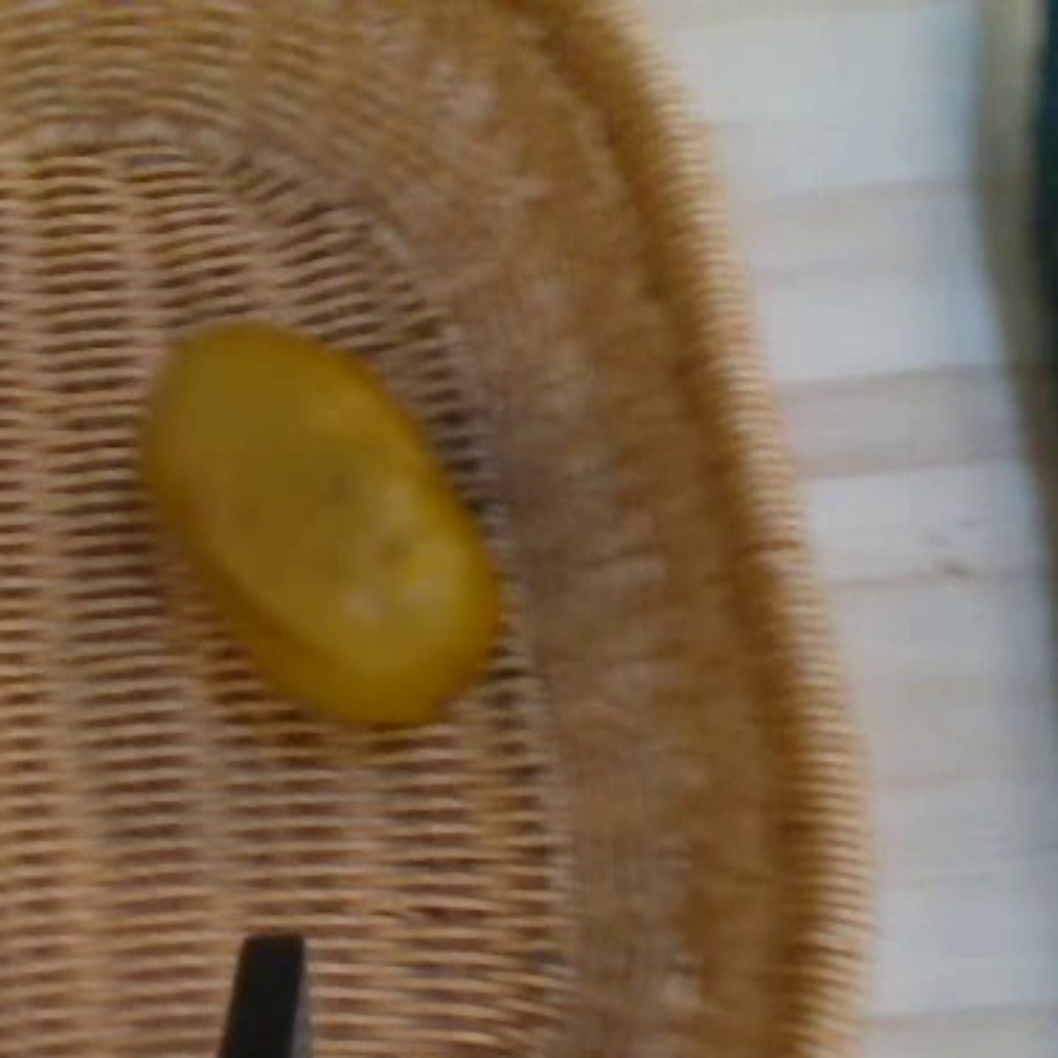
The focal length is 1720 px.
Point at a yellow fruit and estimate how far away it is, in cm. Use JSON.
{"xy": [340, 554], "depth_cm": 32.4}
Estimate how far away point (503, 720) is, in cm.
37.4
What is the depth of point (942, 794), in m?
0.370
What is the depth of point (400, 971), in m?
0.362
